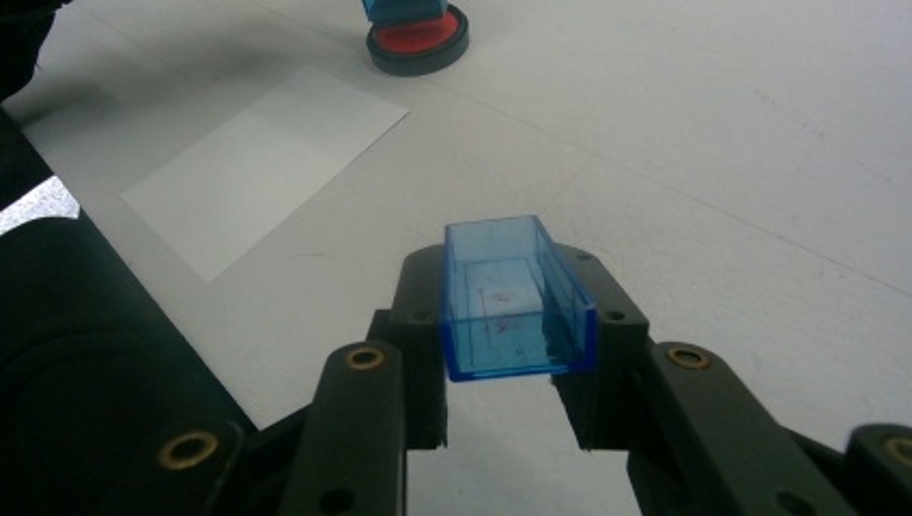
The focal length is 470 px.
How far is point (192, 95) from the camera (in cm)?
32.8
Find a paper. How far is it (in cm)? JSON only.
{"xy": [226, 190], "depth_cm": 26.7}
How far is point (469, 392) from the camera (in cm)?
18.1
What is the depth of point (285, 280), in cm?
22.5
